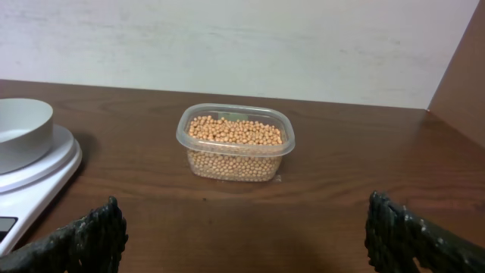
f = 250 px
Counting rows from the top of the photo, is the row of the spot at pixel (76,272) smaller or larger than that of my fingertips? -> larger
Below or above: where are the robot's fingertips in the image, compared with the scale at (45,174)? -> below
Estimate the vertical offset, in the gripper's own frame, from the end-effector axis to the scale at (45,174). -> 93 mm down
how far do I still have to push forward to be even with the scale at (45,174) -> 173 mm
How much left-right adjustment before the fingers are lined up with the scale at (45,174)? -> 235 mm left
